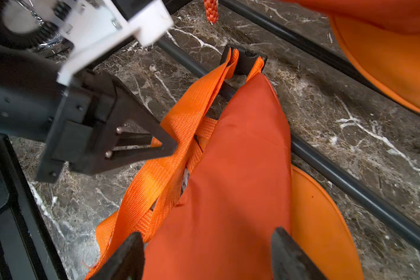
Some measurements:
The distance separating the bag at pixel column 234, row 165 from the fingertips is 12.2cm.
